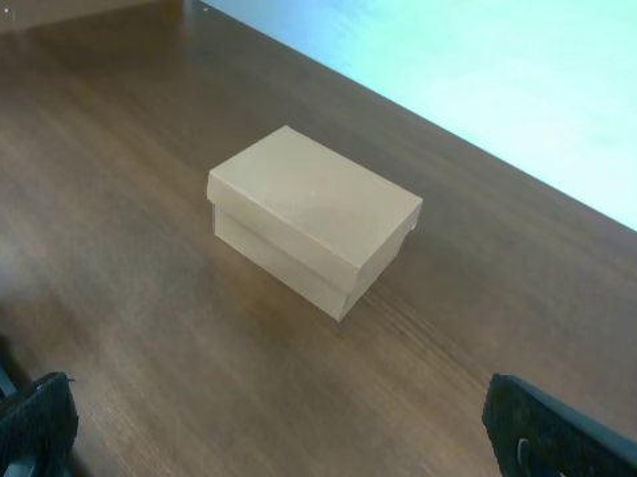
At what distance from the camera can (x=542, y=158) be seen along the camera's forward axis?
2.371 ft

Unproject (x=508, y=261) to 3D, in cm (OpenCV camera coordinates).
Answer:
(25.2, 3.1, 59.3)

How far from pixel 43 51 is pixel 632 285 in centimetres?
105.5

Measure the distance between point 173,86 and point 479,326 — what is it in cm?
64.1

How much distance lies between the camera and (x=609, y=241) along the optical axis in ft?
2.15

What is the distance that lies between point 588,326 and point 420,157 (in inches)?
13.64

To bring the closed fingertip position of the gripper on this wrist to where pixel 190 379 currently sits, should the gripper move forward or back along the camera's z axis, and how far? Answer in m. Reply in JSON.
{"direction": "forward", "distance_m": 0.313}

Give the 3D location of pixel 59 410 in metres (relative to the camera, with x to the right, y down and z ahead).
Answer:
(-0.053, 0.035, 0.084)

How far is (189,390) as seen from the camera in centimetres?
40.0

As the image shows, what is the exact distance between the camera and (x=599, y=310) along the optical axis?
0.56 meters

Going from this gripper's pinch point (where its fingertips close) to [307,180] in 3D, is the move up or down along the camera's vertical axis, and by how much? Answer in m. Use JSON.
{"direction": "up", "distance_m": 0.098}

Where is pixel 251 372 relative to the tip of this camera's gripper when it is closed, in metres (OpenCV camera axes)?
(-0.059, 0.099, 0.328)

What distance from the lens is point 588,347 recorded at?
517 mm

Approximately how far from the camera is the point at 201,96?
2.484ft

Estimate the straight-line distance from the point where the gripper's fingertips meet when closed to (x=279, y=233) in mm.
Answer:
354

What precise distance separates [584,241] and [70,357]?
2.226ft

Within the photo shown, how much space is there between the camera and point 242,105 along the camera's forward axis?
75.7 cm

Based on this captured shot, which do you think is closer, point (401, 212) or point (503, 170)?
point (401, 212)

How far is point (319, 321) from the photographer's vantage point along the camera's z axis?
0.48 meters

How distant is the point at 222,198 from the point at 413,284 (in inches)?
9.97

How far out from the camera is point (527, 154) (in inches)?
28.86

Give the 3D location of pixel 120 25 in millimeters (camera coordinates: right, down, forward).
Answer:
(-437, -470, 908)

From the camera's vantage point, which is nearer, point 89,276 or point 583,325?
point 89,276

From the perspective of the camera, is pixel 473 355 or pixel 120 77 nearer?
pixel 473 355

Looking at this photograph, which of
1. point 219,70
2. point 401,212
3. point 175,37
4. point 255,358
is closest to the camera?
point 255,358

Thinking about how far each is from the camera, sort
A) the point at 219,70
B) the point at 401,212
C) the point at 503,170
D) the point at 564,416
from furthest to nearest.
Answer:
the point at 219,70 > the point at 503,170 > the point at 401,212 > the point at 564,416
